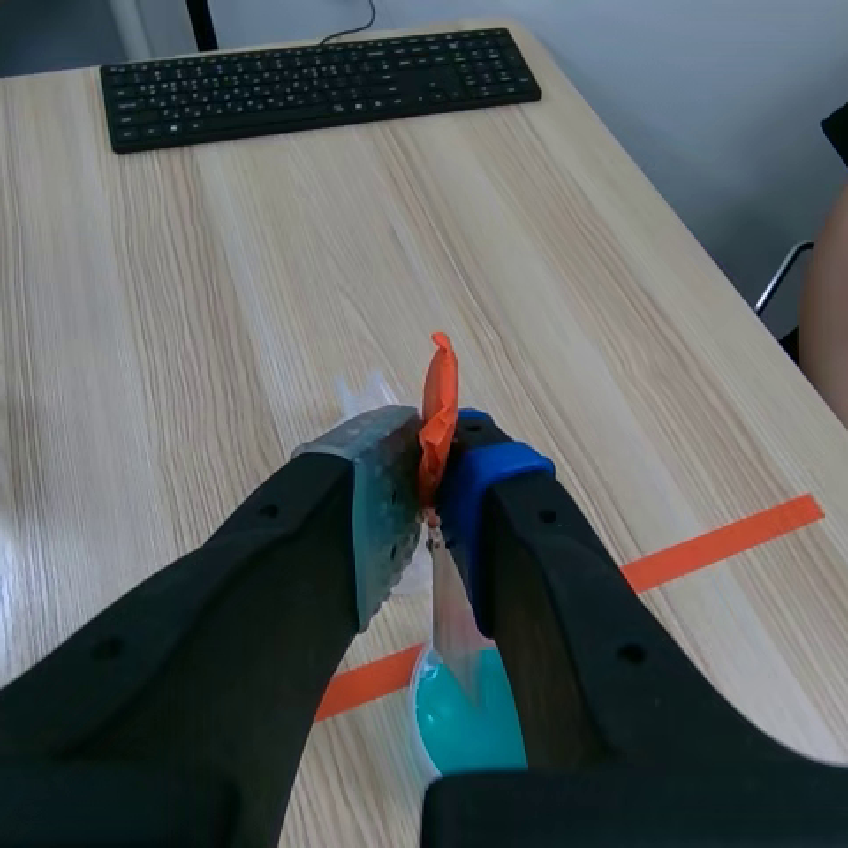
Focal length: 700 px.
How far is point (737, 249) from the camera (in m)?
0.986
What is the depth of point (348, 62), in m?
0.702
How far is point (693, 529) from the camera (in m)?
0.476
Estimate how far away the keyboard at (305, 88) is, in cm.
69.0
